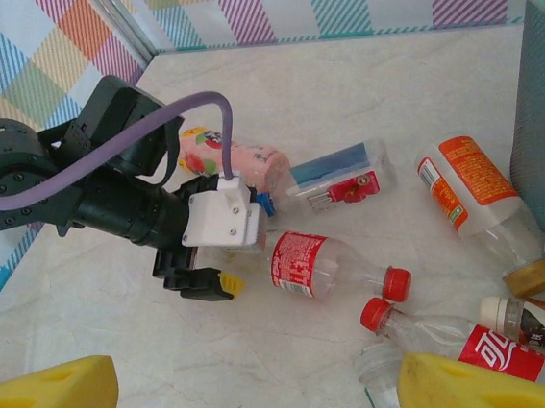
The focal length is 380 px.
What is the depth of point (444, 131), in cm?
43.3
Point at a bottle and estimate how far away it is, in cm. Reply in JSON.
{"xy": [490, 218], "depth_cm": 31.8}
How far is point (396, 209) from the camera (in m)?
0.413
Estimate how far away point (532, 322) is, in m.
0.284
